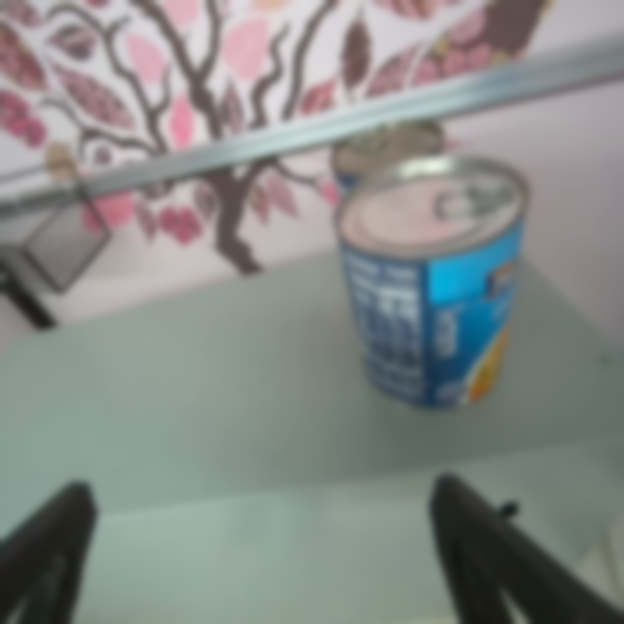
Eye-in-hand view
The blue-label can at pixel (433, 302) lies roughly 11 centimeters from the fingertips.
